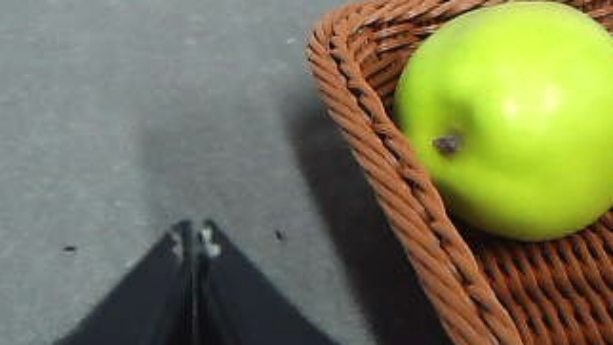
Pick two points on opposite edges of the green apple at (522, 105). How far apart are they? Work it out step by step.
Actual span ~ 7.2 cm
Endpoints: (466, 11), (591, 221)
Apparent span = sqrt((591 - 466)**2 + (221 - 11)**2) = 244 px
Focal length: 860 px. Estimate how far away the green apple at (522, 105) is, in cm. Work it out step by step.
Distance = focal length * actual span / apparent span = 860 * 7.2 / 244 = 25.4 cm
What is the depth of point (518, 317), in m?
0.254
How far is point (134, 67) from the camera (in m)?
0.396
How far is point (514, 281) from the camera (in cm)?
26.6
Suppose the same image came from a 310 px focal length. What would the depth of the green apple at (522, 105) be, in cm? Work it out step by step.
Distance = focal length * actual span / apparent span = 310 * 7.2 / 244 = 9.1 cm
